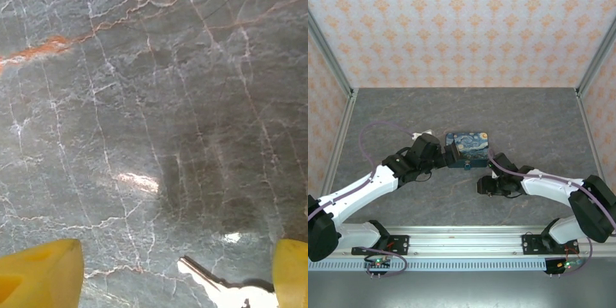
**Question:** Am I supposed to move up or down in my camera frame to point at the silver key at x=238, y=297?
**Answer:** down

**Question:** How far away does the silver key at x=238, y=297 sit from the point where this was shot? No need to be exact.
**Answer:** 4 inches

**Question:** Whether the silver key at x=238, y=297 is to the gripper's right.
**Answer:** yes

